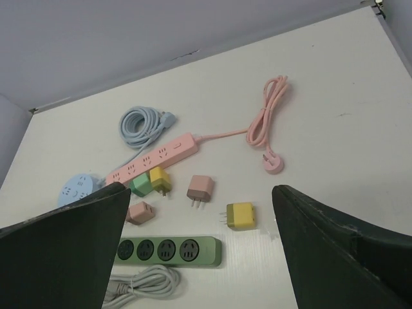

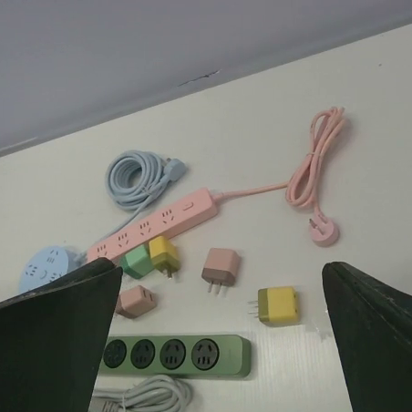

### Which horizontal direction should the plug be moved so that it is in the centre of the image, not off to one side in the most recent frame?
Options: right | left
left

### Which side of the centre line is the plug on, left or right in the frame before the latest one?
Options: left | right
right

